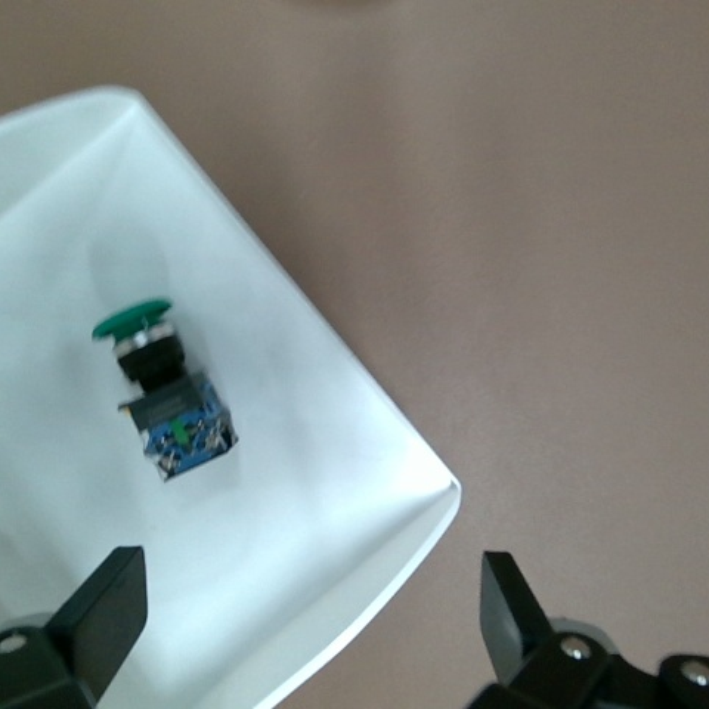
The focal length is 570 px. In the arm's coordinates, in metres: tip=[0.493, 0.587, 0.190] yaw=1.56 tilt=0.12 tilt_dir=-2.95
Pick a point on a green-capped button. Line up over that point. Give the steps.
Green-capped button: at (157, 386)
Spot straight below the gripper: (338, 477)
Error right in the image ≈ -0.081 m
Error up in the image ≈ 0.048 m
Image right, in the arm's axes = (cos(yaw), sin(yaw)) = (cos(1.56), sin(1.56)) = (0.011, 1.000)
Image up, in the arm's axes = (-sin(yaw), cos(yaw)) = (-1.000, 0.011)
Move = error right × image right + error up × image up = -0.081 × (0.011, 1.000) + 0.048 × (-1.000, 0.011) = (-0.049, -0.080) m
New position = tip + move = (0.493, 0.587) + (-0.049, -0.080) = (0.444, 0.507) m
Length of the move = √((-0.049)² + (-0.080)²) = 0.094 m
Lined up already (within 0.02 m)? 0.094 ≥ 0.02, so no
